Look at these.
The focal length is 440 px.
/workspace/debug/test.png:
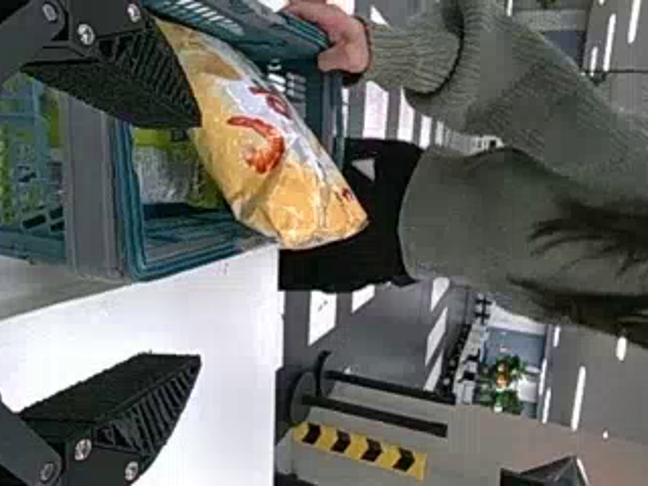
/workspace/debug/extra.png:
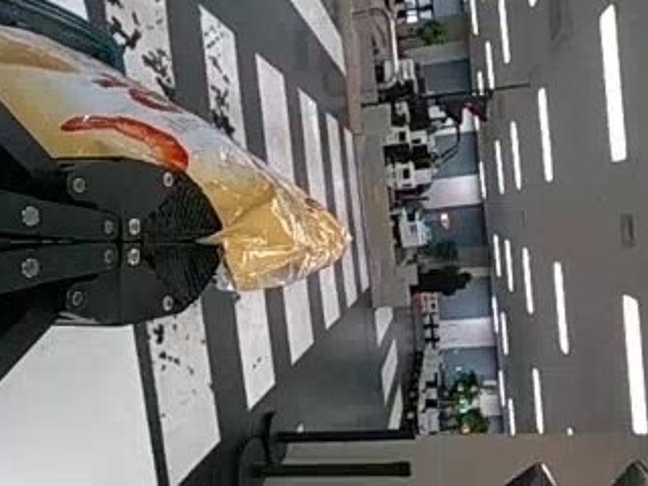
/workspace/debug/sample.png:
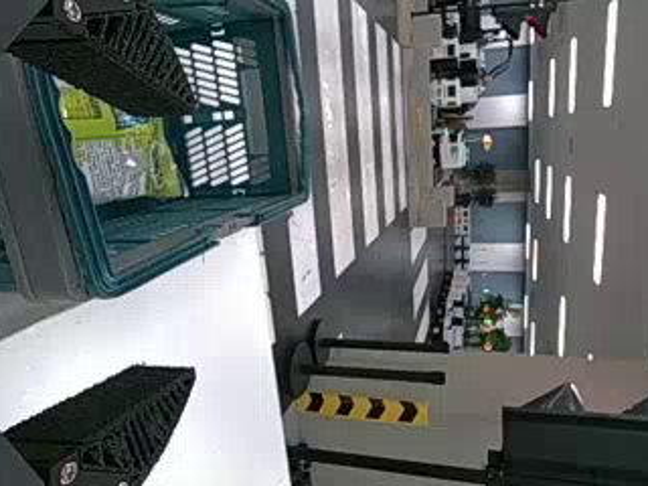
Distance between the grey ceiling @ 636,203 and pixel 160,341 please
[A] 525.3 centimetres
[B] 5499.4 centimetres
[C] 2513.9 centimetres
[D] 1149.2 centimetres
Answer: A
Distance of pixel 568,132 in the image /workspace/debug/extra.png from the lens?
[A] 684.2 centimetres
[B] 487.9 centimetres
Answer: B
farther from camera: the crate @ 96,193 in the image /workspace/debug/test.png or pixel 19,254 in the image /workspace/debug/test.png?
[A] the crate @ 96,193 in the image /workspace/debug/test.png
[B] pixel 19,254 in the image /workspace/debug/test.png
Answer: B
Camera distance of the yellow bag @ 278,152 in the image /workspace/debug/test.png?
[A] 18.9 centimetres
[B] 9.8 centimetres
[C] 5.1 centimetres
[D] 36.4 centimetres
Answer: D
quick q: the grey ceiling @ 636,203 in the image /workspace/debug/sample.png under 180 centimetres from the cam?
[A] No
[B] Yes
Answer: A
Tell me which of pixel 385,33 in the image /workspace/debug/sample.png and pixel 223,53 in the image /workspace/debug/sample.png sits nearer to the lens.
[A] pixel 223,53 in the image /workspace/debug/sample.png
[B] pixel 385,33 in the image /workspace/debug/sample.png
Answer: A
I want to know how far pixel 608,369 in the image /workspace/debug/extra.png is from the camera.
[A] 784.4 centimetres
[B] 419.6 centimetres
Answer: B
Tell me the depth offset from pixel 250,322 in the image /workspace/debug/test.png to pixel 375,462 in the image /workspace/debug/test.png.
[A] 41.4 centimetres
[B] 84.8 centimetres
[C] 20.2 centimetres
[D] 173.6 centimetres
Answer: D
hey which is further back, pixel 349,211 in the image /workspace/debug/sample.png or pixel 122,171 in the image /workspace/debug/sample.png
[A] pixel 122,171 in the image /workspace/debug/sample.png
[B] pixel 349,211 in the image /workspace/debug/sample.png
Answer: B
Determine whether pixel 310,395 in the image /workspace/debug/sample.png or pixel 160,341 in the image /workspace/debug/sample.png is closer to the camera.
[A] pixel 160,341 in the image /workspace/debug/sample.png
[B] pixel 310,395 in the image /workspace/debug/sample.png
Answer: A
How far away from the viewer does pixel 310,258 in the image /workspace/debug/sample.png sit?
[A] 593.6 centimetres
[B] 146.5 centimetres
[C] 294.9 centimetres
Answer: C
